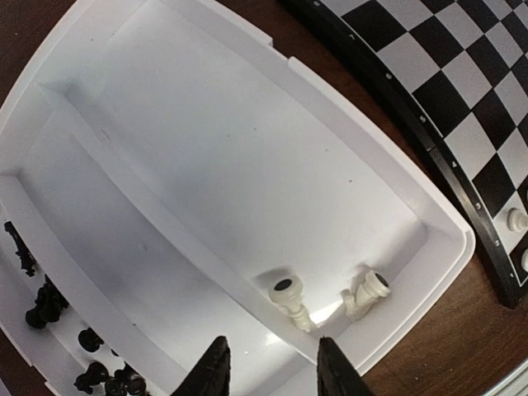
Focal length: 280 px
- Relative to the gripper, how far over to the left or right is the white tray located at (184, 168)? Use a full sentence.
- In the left-right direction, the white tray is displaced from the claw by 5.3 centimeters to the left.
- If we only count the gripper's forward direction, how far is the board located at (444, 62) from the fingertips? Use a full sentence.
- The forward distance from the fingertips along the gripper's pointing direction to the board is 10.1 centimeters.
- In the left-right direction, how far is the board from the fingers? Use a full sentence.
- To be in line with the board, the fingertips should slide 10.8 centimeters to the right.
- Using the camera on my hand, how far up or down is the white tray from where I point? Use a full sentence.
- To bring the jaws onto the white tray vertically in the wrist view, the gripper should travel 4.2 centimeters up.
- How distant is the white pawn located at (285, 293) from the gripper fingertips? Use a full sentence.
- Measured at the fingertips, my distance to the white pawn located at (285, 293) is 4.9 centimeters.
- Going 4.2 centimeters along the direction the fingers point: short of the white tray still?
- yes
